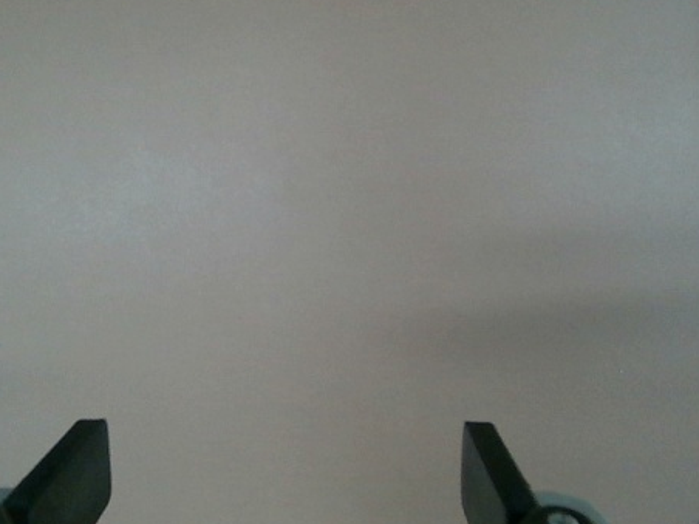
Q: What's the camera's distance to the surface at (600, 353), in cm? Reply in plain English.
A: The surface at (600, 353) sits 62.5 cm from the camera.
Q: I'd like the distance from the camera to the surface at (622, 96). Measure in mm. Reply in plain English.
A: The surface at (622, 96) appears at a camera distance of 603 mm.
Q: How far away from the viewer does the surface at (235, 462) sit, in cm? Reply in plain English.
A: Measured from the camera, the surface at (235, 462) is 63.4 cm away.
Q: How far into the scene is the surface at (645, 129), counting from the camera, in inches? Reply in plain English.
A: The z-distance from the camera to the surface at (645, 129) is 23.8 in.
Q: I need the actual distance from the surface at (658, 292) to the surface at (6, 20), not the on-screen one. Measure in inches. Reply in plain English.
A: A straight line from the surface at (658, 292) to the surface at (6, 20) would be 28.6 in long.
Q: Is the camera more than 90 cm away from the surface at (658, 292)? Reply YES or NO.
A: NO
